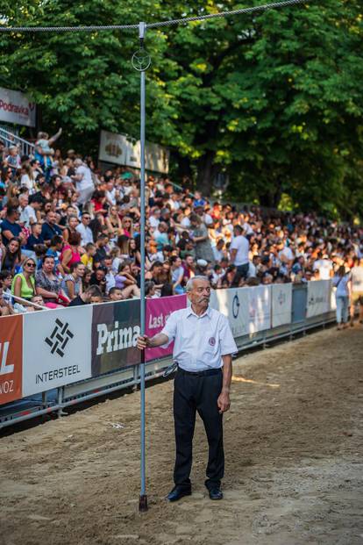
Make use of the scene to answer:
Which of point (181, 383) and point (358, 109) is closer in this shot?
point (181, 383)

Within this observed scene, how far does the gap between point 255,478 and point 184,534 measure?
2.05 meters

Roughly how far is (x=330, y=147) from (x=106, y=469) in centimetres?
2905

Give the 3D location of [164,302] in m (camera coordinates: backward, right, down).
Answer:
(-16.12, -0.32, 0.56)

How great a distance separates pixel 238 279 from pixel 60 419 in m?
10.0

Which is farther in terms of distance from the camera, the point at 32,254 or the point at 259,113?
the point at 259,113

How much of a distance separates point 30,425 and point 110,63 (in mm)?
17977

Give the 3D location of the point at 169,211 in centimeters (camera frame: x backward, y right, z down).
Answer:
(-2498, -34, -176)

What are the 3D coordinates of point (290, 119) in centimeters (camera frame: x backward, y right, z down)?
(-3444, 438, -613)

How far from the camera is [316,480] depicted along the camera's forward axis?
9.44 m

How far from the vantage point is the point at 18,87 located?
86.9 ft

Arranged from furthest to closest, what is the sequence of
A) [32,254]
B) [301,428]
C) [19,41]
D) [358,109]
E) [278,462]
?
1. [358,109]
2. [19,41]
3. [32,254]
4. [301,428]
5. [278,462]

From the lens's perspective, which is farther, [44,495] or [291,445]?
[291,445]

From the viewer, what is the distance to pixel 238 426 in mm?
12312

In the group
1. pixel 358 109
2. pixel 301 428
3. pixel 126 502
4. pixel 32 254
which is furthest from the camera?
pixel 358 109

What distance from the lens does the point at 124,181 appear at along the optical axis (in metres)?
25.5

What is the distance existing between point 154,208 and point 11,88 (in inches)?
252

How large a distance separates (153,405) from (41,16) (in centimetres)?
1532

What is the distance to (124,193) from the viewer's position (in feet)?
81.1

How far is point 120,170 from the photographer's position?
29.2m

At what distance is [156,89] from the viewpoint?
29047 millimetres

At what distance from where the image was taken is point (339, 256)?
31422 mm

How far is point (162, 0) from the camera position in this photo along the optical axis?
32844mm
